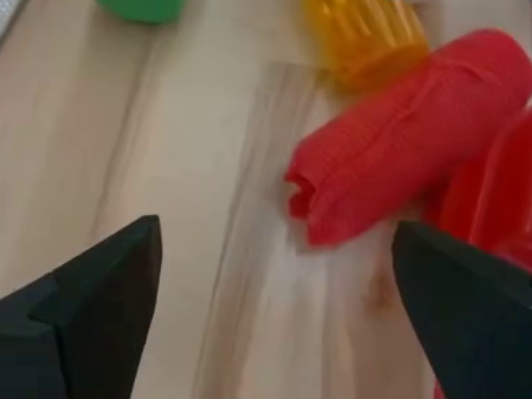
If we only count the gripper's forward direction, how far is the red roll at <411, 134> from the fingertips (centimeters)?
6.4 cm
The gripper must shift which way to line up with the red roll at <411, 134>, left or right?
right
